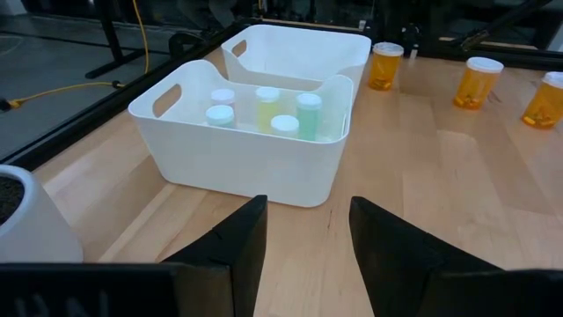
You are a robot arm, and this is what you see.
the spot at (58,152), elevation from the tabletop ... 0 centimetres
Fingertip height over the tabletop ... 12 centimetres
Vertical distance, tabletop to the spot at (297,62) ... 3 centimetres
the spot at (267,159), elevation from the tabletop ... 6 centimetres
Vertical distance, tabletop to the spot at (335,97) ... 6 centimetres
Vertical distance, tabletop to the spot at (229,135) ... 7 centimetres
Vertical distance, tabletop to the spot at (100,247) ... 0 centimetres
